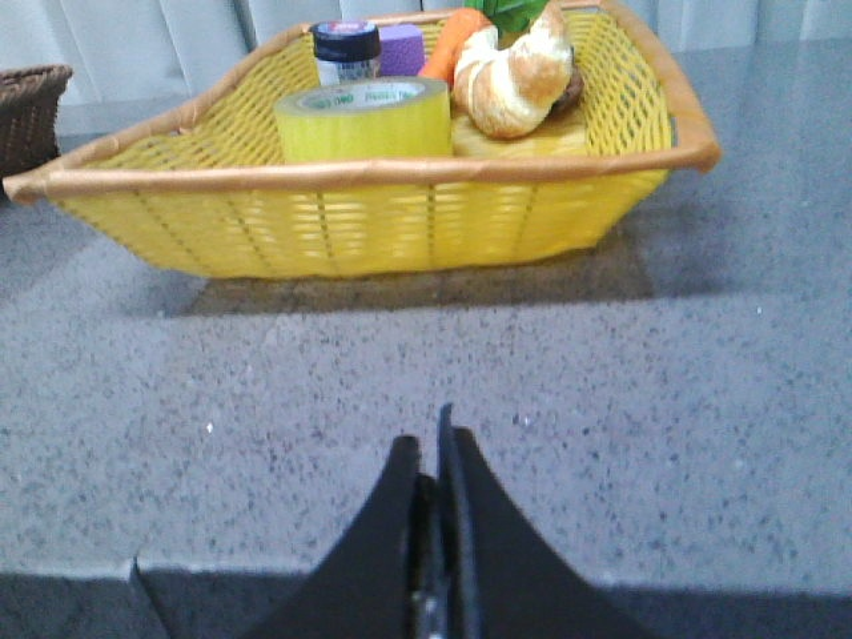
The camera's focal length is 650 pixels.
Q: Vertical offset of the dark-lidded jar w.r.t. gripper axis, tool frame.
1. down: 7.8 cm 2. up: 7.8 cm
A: 2. up: 7.8 cm
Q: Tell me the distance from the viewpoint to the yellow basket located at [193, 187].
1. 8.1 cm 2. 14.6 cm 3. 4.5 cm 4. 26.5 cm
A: 4. 26.5 cm
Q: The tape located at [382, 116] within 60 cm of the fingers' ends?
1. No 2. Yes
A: 2. Yes
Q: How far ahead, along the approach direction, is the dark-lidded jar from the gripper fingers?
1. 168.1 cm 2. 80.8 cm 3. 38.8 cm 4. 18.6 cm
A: 3. 38.8 cm
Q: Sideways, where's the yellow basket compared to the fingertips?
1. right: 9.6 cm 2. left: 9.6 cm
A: 2. left: 9.6 cm
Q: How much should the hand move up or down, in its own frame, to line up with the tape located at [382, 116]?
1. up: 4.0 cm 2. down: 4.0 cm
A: 1. up: 4.0 cm
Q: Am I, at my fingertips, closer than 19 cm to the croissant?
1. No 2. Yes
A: 1. No
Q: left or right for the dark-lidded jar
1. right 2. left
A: 2. left
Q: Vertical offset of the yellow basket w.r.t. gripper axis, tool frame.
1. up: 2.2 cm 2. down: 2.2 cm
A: 1. up: 2.2 cm
